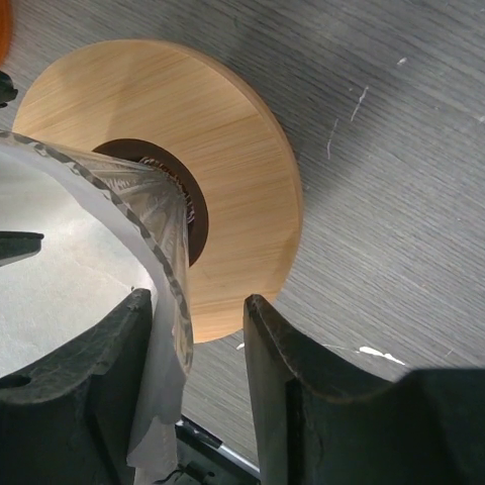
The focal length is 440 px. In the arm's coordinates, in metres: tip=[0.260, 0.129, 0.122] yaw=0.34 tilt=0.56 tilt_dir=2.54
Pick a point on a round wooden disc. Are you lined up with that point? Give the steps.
Round wooden disc: pixel (140, 90)
Spot straight below the gripper: (213, 277)
Offset right in the picture ≈ -0.025 m
Offset up in the picture ≈ 0.065 m
Picture right, in the arm's axes = (cos(yaw), sin(yaw)) = (cos(0.34), sin(0.34)) = (0.943, 0.333)
Picture up, in the arm's axes = (-sin(yaw), cos(yaw)) = (-0.333, 0.943)
Move = offset right · picture right + offset up · picture up = -0.025 · (0.943, 0.333) + 0.065 · (-0.333, 0.943) = (-0.045, 0.053) m
New position = tip + move = (0.260, 0.129) + (-0.045, 0.053) = (0.215, 0.182) m
Length of the move = √((-0.045)² + 0.053²) = 0.070 m
Lined up (within 0.02 m)? 0.070 ≥ 0.02, so no
